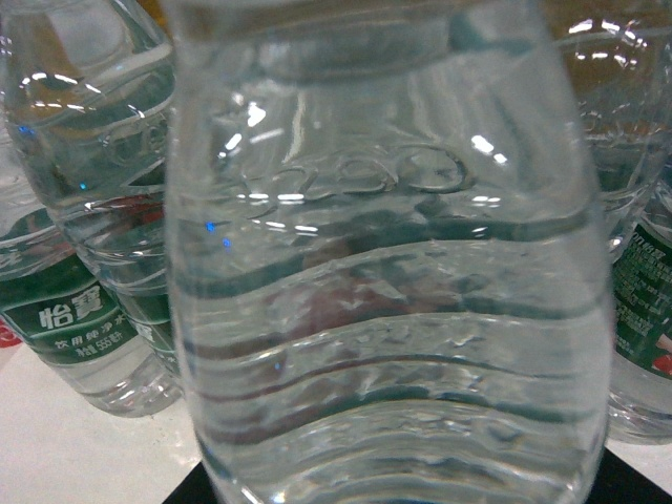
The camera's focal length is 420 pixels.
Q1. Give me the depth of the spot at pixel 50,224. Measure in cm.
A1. 14.8

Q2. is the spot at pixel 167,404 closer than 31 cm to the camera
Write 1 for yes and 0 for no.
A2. 1

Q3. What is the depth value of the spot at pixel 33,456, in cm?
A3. 22.8

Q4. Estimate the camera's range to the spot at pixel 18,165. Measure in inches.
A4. 5.1

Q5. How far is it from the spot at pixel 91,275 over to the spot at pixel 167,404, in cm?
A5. 10.2

